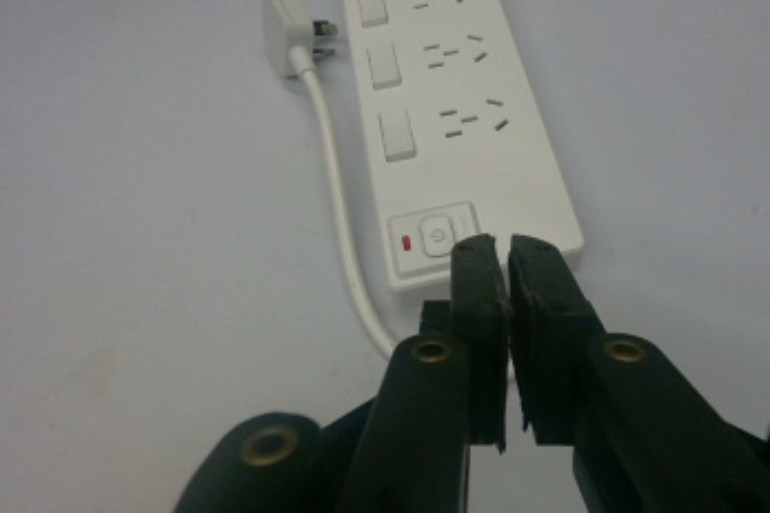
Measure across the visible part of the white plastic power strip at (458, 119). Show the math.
Real size ≈ 8.3 cm
Edge pixels: (365, 136), (536, 106)
Apparent size = √((536 − 365)² + (136 − 106)²) = 174 px
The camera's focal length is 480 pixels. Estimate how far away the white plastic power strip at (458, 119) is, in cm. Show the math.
Depth = focal length × real size / apparent size = 480 × 8.3 / 174 = 22.9 cm
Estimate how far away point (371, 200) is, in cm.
24.5
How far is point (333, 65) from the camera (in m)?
0.283
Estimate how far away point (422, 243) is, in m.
0.205
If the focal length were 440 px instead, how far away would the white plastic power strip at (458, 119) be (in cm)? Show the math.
Depth = focal length × real size / apparent size = 440 × 8.3 / 174 = 21.0 cm
